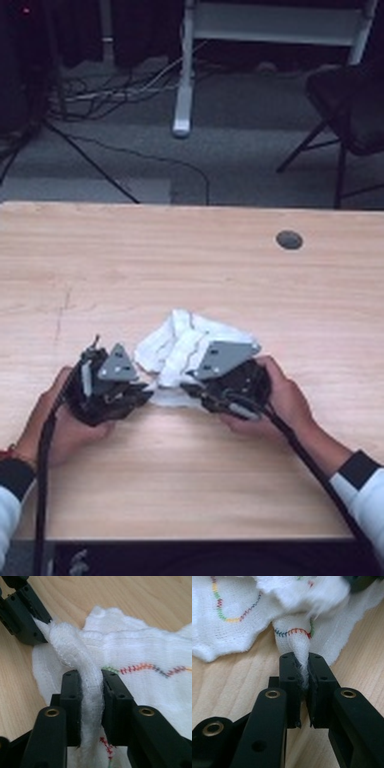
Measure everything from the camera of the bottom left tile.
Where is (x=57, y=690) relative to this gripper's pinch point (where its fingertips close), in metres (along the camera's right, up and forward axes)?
(-0.022, -0.007, 0.007)

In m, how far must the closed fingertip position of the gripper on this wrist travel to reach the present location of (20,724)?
0.058

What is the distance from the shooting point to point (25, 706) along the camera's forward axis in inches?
4.90

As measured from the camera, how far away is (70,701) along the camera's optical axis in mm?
69

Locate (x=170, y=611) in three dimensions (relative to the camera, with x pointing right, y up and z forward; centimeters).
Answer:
(9.3, 7.7, 23.4)

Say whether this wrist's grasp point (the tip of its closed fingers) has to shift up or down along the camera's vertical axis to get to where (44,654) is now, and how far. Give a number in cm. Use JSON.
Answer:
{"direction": "up", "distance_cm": 2.0}

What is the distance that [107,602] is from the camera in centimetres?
21.0

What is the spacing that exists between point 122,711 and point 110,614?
125mm

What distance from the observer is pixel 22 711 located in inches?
4.80

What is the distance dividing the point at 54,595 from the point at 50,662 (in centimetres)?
10.1

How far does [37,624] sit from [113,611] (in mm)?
82

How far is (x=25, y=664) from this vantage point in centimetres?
14.1

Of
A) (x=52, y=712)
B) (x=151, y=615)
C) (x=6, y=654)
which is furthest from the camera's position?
(x=151, y=615)

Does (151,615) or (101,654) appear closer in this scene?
(101,654)

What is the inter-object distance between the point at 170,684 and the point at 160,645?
0.139 feet

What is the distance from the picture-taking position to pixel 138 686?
0.462 ft

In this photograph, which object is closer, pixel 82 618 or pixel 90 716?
pixel 90 716

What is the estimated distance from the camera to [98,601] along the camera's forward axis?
20.7 cm

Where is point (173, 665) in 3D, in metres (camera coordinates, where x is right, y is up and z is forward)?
(0.066, 0.006, 0.160)

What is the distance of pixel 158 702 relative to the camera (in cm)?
13.5

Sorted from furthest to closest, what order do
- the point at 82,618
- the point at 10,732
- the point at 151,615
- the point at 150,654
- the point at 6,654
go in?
the point at 151,615, the point at 82,618, the point at 150,654, the point at 6,654, the point at 10,732

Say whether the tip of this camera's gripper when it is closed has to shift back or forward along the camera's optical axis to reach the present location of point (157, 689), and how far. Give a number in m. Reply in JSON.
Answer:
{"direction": "forward", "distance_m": 0.029}

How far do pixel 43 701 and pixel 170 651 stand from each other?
12.3 cm

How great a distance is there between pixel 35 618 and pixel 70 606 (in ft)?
0.228

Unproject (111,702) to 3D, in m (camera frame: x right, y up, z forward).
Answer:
(0.006, -0.013, 0.074)

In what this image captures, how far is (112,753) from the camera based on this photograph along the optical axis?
98mm
